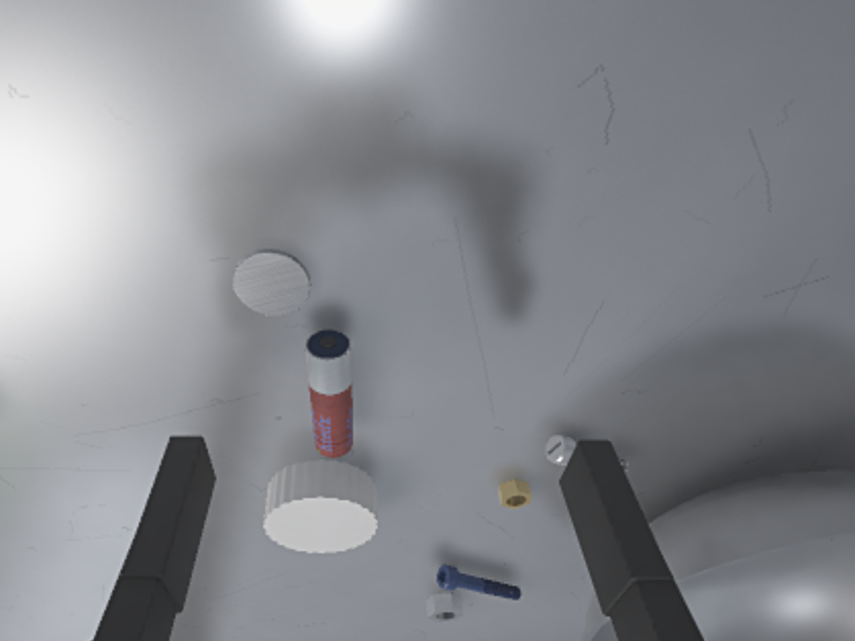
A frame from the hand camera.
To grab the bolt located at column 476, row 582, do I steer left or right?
Right

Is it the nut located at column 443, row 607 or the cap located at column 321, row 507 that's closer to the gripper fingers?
The cap

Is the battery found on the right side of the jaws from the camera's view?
No

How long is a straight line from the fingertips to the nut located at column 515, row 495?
About 9.7 cm

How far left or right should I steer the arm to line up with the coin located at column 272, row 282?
3.4 cm left

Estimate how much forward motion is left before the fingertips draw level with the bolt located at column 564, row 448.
About 3.1 cm

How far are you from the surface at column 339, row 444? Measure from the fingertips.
About 3.5 cm

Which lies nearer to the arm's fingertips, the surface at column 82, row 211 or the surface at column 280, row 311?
The surface at column 280, row 311

